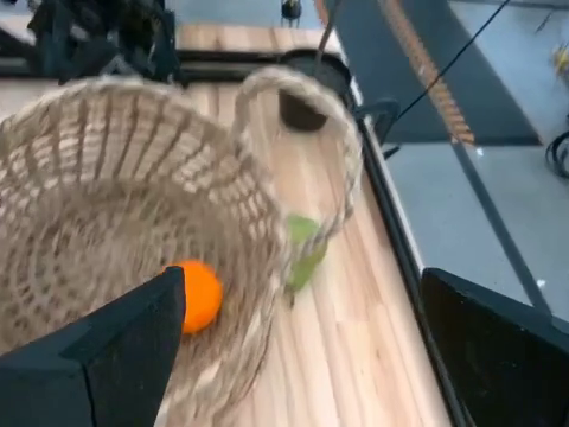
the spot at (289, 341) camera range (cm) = 46.6
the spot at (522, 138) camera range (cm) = 216.2
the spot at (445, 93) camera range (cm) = 225.3
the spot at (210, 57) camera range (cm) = 70.8
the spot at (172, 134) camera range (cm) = 41.6
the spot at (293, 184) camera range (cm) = 59.8
